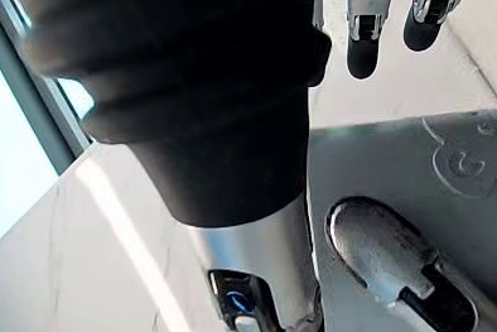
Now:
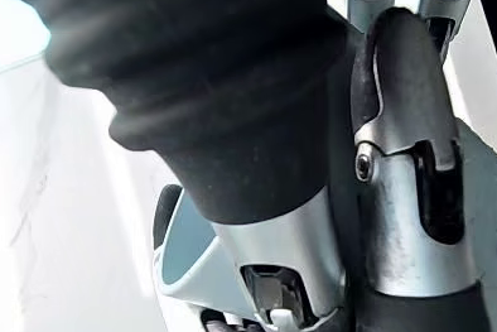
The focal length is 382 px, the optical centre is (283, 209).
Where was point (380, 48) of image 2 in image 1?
moved
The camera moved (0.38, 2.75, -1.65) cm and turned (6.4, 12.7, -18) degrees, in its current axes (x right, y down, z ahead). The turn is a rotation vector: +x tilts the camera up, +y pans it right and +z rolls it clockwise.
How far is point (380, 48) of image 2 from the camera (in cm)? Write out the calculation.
Same point in image 1: it moved, so can't triangulate
Depth by eye ≈ 7.7 cm
